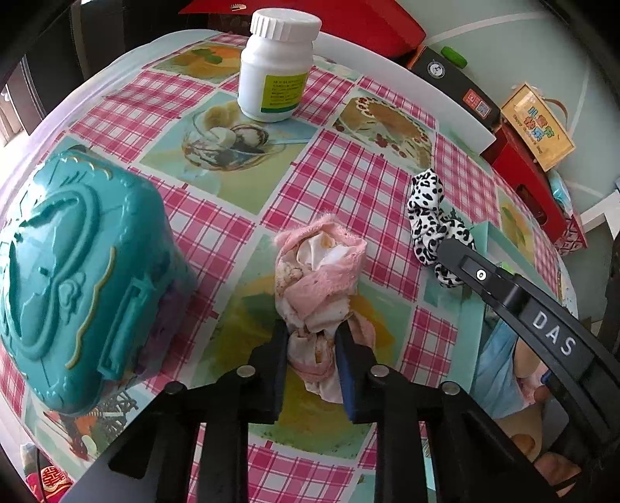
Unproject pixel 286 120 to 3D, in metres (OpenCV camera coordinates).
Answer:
(-0.021, -0.135, 0.190)

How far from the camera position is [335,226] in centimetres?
13.2

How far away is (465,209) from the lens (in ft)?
0.71

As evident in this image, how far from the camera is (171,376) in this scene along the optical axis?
108 millimetres

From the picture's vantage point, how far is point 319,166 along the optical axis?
0.585ft

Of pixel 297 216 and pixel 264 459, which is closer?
pixel 264 459

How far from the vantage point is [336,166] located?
0.18m

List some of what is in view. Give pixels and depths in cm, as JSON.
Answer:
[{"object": "pink cloth", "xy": [319, 279], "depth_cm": 11.6}, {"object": "checked tablecloth", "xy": [348, 185], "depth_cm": 17.9}]

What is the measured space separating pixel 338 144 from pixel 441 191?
0.325 feet

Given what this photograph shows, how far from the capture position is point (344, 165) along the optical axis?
188 mm

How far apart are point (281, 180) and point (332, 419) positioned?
0.537ft

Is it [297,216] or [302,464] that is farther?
[297,216]

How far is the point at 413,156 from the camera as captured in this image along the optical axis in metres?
0.22

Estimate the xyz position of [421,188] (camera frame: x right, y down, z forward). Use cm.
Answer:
(8.6, -5.9, 16.0)

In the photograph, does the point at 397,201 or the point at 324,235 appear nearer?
the point at 324,235

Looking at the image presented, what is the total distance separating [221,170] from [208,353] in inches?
4.90

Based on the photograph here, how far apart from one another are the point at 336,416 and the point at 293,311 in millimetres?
74

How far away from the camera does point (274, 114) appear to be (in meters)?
0.17
